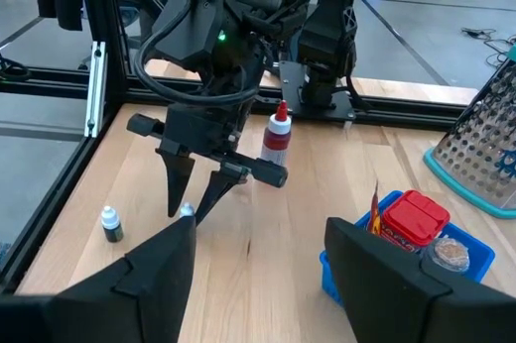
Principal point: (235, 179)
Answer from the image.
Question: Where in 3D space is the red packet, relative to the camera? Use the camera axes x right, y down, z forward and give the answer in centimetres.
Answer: (13.8, 4.4, 31.3)

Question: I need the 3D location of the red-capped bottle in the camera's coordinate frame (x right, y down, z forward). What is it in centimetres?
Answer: (5.3, -5.1, 41.0)

